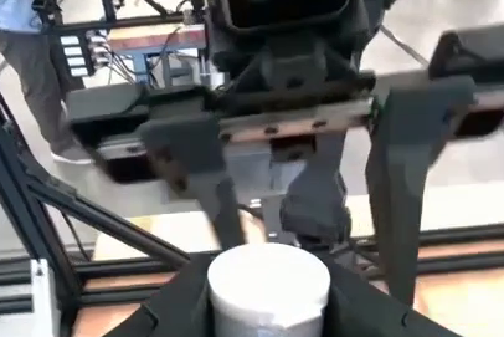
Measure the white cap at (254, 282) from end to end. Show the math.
Physical span ≈ 2.6 cm
Opposite edges: (208, 278), (328, 290)
Span in pixels = √((328 − 208)² + (290 − 278)²) = 121 px
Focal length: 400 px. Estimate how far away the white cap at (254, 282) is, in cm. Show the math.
Depth = focal length × physical span / span in pixels = 400 × 2.6 / 121 = 8.6 cm
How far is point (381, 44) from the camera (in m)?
3.481
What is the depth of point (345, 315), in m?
0.079
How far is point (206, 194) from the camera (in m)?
0.152
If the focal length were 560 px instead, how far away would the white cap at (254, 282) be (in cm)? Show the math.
Depth = focal length × physical span / span in pixels = 560 × 2.6 / 121 = 12.0 cm
